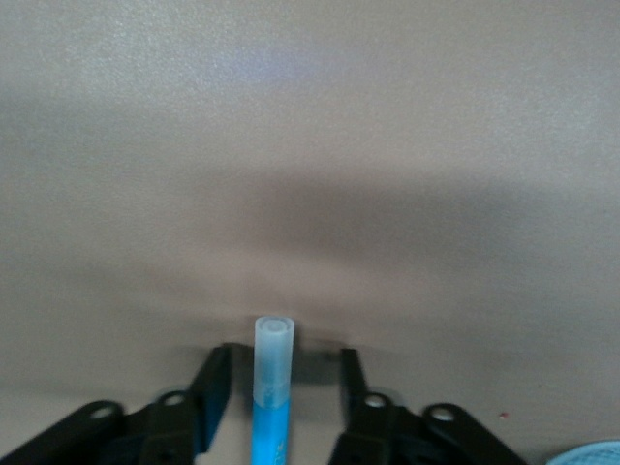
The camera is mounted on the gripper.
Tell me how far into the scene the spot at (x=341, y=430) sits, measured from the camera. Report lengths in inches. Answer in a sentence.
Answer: The spot at (x=341, y=430) has a depth from the camera of 6.7 inches.
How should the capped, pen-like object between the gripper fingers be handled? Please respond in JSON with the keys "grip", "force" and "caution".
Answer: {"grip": "hold it by the barrel, with a finger on each side", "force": "gentle but firm", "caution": "avoid pulling on the cap, as it may come off"}
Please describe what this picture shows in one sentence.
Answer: A blue marker-like object with a translucent pale cap stands between two black gripper fingers above a plain greyish surface, with part of a light blue object visible at the lower right corner.
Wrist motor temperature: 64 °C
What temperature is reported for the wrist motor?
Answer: 64 °C
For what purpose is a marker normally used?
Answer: A marker is normally used for writing, drawing or colouring.
